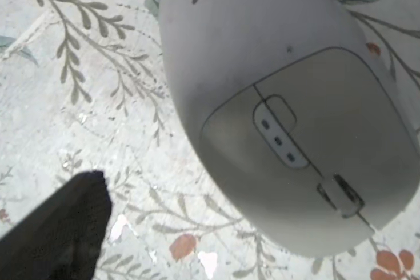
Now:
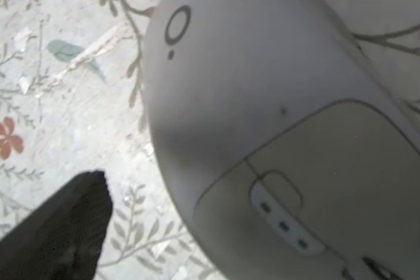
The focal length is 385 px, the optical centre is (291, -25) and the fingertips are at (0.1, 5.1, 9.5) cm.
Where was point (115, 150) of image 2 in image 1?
[51, 123]
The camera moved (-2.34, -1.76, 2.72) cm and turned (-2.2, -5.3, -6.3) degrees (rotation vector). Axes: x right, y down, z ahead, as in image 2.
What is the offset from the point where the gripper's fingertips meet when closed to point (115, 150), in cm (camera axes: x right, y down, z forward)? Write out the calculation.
Same point in image 1: (51, 123)
Lens distortion: small
Corrected for the turn = (51, 123) rotated by (2.2, 5.3, 6.3) degrees = (88, 76)
Shift in y = 76 - 150 = -74 px
Pixels from centre = 76 - (-25) = 101 px
Depth = (focal length · move down - pixels from centre · move ahead) / shift = (385 · (-1.76) - 101 · 2.72) / (-74) = (-677.6 - 274.72) / (-74) = -952.32 / (-74) = 12.9 cm
Right of the camera ≈ -5.9 cm
Down from the camera ≈ 5.5 cm
Offset = (right, down, depth) - fingertips = (-5.9, 5.5, 12.9) - (0.1, 5.1, 9.5) = (-6.0, 0.4, 3.4) cm
Is that point where the fingertips would close? no
